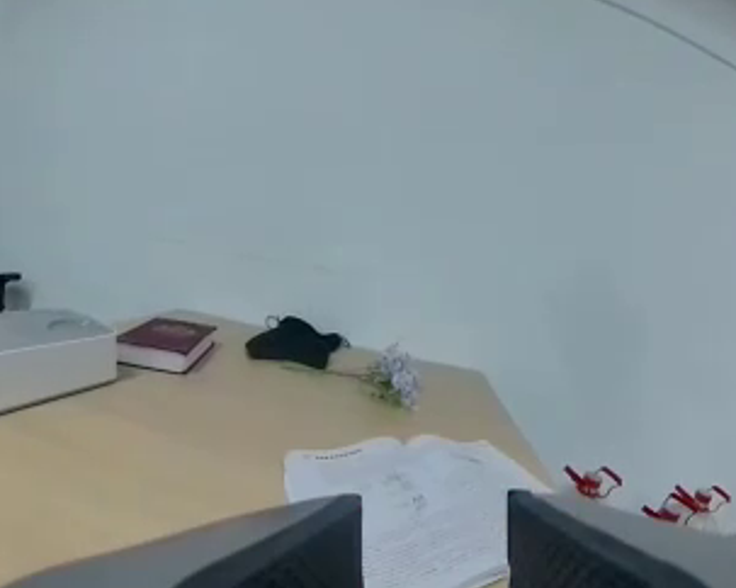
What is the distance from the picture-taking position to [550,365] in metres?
1.050

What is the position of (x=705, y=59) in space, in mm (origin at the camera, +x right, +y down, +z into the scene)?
(1220, -925, 907)

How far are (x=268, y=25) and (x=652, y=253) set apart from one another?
1465 millimetres

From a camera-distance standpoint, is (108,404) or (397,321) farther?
(397,321)

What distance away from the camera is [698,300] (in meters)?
0.972

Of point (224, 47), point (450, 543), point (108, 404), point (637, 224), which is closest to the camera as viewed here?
point (450, 543)

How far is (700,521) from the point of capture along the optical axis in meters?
0.736

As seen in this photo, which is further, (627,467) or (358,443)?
(627,467)

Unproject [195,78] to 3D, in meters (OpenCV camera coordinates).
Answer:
(-0.583, -0.709, 1.102)

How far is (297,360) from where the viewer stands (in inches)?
33.77

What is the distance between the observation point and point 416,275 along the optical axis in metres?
1.078

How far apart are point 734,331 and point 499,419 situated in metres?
1.107

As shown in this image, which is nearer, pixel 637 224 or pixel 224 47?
pixel 637 224

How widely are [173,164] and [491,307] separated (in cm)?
110.9

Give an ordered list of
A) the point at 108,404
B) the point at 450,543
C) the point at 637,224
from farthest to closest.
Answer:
the point at 637,224
the point at 108,404
the point at 450,543

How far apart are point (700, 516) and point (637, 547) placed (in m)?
1.333

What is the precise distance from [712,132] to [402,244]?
3.989ft

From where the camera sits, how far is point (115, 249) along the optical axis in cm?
116.5

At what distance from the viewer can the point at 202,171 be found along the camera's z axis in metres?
1.118

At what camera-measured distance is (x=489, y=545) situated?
12.23 inches

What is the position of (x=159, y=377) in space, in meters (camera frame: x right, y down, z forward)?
(-0.377, 0.144, 0.618)

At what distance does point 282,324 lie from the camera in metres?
1.067

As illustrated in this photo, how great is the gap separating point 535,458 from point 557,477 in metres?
0.707
